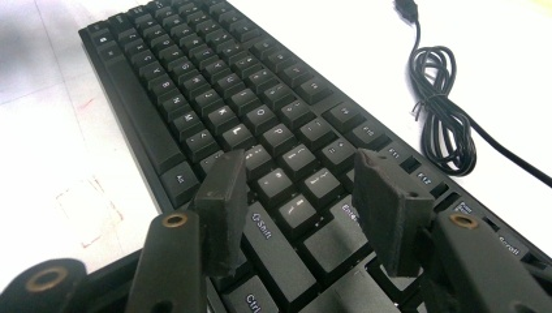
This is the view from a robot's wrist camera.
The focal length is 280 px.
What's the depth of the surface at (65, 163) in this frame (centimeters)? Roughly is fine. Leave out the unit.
18
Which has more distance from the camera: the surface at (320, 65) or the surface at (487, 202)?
surface at (320, 65)
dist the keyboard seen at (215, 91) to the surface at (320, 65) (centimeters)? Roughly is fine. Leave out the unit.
9
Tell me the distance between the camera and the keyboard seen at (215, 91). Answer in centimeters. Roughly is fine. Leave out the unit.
18
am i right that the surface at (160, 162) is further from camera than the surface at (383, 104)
no
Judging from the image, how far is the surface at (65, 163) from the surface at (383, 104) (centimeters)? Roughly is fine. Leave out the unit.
22
